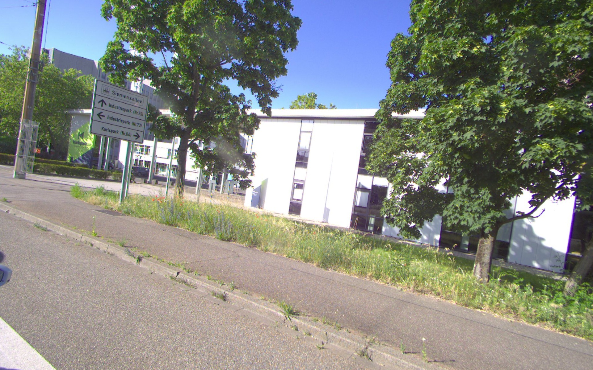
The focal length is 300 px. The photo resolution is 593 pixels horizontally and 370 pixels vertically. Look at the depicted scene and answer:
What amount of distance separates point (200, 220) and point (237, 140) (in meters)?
8.15

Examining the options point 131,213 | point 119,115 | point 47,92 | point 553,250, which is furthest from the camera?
point 47,92

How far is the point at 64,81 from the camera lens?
147 feet

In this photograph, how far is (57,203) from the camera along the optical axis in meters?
10.7

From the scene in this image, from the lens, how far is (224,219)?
25.9 ft

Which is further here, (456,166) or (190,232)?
(190,232)

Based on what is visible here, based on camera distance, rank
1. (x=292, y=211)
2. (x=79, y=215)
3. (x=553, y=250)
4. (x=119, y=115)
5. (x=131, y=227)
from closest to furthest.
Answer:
(x=131, y=227) < (x=79, y=215) < (x=119, y=115) < (x=553, y=250) < (x=292, y=211)

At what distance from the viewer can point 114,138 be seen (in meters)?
10.9

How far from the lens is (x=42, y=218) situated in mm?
7466

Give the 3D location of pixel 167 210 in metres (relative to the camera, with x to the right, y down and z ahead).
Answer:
(-4.18, 0.54, 9.74)

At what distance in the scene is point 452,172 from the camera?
20.7ft

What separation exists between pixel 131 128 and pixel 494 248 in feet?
40.6

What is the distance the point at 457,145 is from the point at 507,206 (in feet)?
15.7

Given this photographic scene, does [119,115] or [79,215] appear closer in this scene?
[79,215]

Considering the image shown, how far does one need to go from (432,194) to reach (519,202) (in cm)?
1100

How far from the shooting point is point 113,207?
11501 millimetres

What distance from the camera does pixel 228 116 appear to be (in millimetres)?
12672

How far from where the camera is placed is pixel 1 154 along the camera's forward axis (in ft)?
122

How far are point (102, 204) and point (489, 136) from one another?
504 inches

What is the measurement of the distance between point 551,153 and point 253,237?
6179 millimetres

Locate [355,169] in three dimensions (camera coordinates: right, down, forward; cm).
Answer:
(422, -167, 2216)

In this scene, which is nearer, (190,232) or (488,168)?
(488,168)

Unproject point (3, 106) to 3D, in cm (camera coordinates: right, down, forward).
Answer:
(-4001, -1134, 4142)
